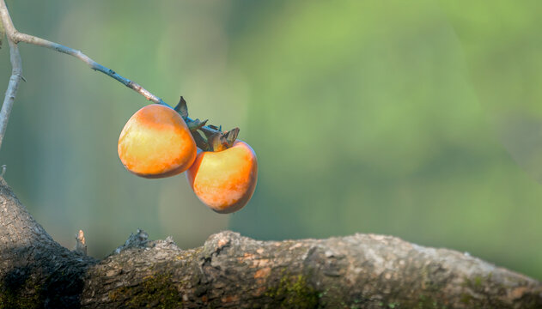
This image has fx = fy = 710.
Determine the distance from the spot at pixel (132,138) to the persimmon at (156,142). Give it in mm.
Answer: About 21 mm apart.
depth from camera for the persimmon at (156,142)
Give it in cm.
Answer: Close to 53.0 cm.
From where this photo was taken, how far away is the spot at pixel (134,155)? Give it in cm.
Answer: The depth is 53.7 cm.
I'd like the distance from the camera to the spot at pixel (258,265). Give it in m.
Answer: It's 0.457 m away.
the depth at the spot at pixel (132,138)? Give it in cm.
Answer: About 53.7 cm from the camera.
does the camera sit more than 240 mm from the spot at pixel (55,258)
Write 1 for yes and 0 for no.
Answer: 1
